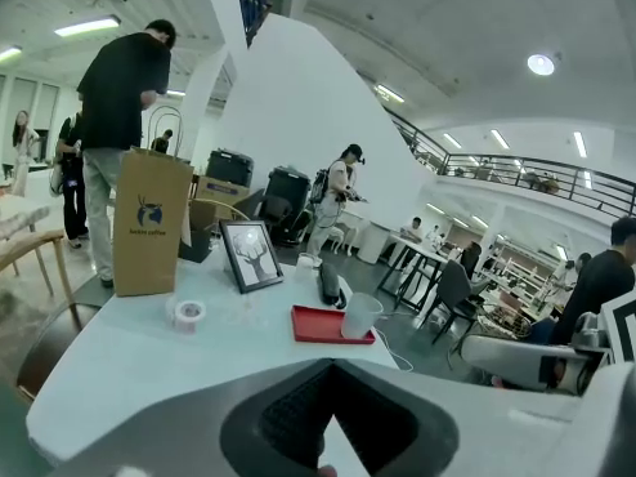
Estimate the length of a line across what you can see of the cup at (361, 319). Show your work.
Physical size ≈ 10.8 cm
Opposite edges: (356, 340), (369, 295)
Size in pixels = sqrt((369 - 356)^2 + (340 - 295)^2) = 47 px
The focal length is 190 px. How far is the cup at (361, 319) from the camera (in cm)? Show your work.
Depth = focal length * physical size / size in pixels = 190 * 10.8 / 47 = 43.7 cm
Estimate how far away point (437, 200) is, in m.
4.632
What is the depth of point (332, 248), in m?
3.366
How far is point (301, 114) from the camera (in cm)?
259.1
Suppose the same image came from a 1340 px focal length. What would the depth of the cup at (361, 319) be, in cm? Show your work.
Depth = focal length * physical size / size in pixels = 1340 * 10.8 / 47 = 307.9 cm
